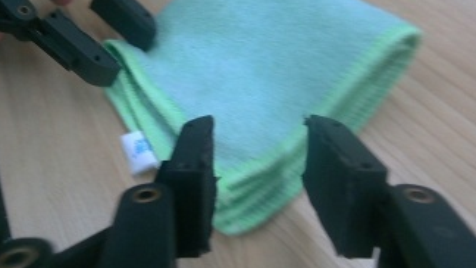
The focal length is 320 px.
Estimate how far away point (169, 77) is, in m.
0.175
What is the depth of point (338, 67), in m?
0.139
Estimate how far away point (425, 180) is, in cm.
13.6
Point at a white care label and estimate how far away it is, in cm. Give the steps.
Position in the image: (143, 162)
Edge pixels: (127, 156), (151, 147)
Size in the image = √((151 - 127)² + (156 - 147)²) = 26 px
Real size ≈ 1.2 cm
Depth = focal length × real size / size in the image = 320 × 1.2 / 26 = 14.8 cm
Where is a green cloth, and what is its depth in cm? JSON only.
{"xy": [275, 50], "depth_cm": 15.7}
